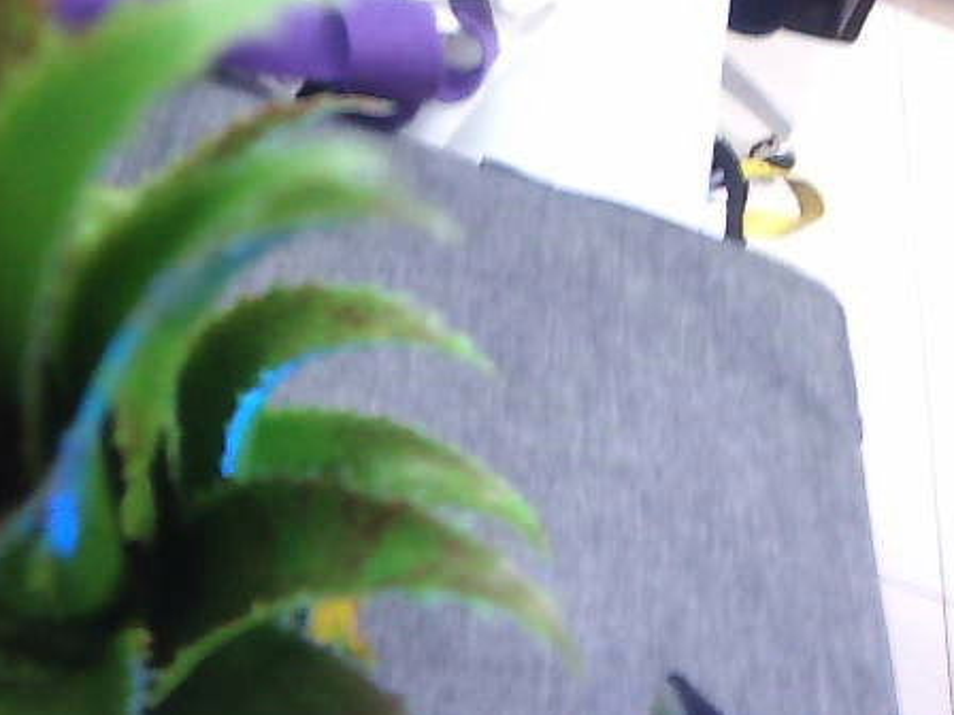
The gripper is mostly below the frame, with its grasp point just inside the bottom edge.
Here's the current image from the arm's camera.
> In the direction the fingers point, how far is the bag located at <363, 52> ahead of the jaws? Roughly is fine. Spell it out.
two hundred fifty-three millimetres
